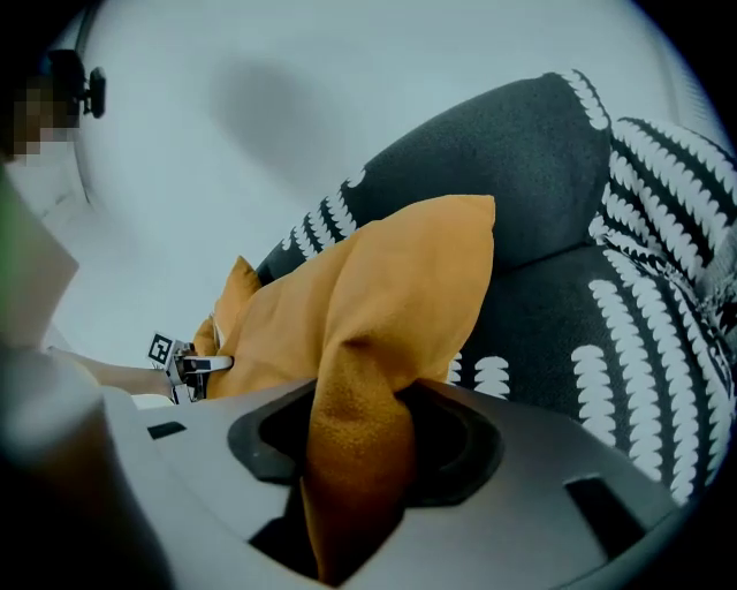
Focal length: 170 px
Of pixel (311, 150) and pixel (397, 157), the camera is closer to pixel (397, 157).
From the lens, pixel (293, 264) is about 46.3 cm away.
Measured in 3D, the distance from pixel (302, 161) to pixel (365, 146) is 14.7 cm.
